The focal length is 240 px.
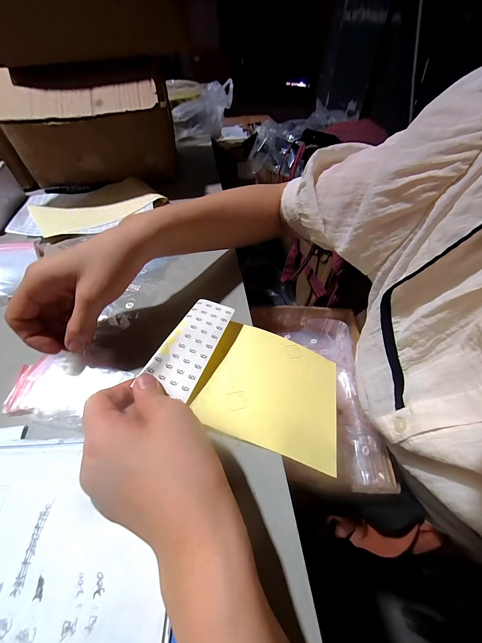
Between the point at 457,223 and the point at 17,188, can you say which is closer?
the point at 457,223

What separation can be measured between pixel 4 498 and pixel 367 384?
32.5 centimetres

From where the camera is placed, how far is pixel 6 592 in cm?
15.4

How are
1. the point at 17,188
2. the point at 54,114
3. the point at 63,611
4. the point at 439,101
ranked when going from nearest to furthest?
the point at 63,611 → the point at 439,101 → the point at 54,114 → the point at 17,188

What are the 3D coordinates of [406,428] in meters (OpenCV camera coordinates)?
(0.144, 0.093, 0.213)

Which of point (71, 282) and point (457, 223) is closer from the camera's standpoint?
point (457, 223)

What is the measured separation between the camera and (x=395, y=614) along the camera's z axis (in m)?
0.675

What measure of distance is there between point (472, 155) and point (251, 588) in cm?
29.2

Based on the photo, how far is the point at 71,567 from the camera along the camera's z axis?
161 mm

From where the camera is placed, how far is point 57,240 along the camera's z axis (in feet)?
1.334

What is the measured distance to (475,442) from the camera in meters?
0.170

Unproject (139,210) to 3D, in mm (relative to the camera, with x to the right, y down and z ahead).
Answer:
(-194, -213, 469)

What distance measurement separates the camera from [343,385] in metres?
0.369

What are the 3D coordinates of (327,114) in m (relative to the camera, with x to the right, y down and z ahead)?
(0.287, -0.689, 0.813)

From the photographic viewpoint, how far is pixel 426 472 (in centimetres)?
21.7

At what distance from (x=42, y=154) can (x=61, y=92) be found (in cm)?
14.6

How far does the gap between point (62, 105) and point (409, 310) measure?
567 mm

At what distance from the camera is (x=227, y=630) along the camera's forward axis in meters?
0.104

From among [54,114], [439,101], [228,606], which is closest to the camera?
[228,606]

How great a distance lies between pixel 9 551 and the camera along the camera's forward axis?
166mm

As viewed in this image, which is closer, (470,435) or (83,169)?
(470,435)

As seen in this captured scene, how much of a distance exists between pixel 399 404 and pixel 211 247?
0.888 ft

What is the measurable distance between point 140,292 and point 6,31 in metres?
0.549
